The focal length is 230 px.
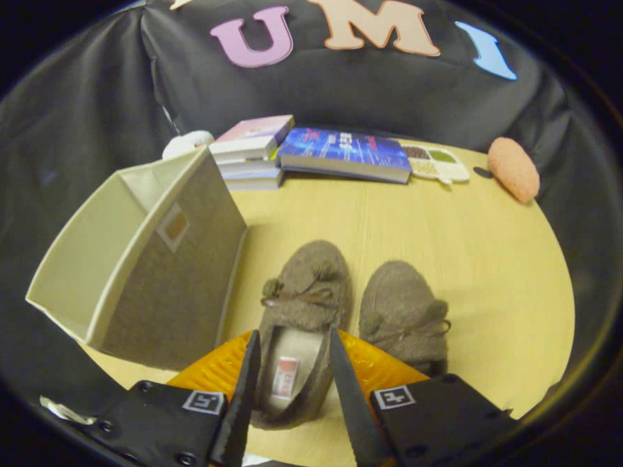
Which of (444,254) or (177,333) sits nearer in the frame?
(177,333)

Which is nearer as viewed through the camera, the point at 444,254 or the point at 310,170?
the point at 444,254

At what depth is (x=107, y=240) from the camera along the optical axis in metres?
0.241

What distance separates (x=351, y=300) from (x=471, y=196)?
35.6 centimetres

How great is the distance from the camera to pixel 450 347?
0.203 metres

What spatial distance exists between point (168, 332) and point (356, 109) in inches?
32.35

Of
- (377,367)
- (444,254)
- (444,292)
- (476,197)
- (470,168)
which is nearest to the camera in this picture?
(377,367)

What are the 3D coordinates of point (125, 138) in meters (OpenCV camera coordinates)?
(-0.697, -0.443, 0.593)

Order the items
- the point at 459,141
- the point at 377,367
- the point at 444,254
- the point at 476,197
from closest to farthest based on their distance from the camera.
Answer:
the point at 377,367
the point at 444,254
the point at 476,197
the point at 459,141

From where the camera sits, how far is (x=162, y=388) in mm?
54

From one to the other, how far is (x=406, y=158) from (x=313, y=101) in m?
0.457

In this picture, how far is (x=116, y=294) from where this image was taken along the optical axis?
0.104 meters

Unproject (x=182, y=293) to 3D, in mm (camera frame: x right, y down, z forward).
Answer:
(-120, 63, 183)

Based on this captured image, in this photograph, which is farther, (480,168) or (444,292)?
(480,168)

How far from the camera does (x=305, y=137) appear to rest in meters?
0.481

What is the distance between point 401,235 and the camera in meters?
0.332

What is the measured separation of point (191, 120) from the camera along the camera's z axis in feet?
2.549

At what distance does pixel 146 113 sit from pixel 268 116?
52.6 cm

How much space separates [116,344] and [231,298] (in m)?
0.192

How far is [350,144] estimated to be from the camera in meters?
0.466

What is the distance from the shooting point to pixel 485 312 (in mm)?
222

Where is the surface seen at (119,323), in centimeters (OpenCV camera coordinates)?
(-12.6, 6.6, 10.1)

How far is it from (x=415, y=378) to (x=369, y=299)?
5.50 inches
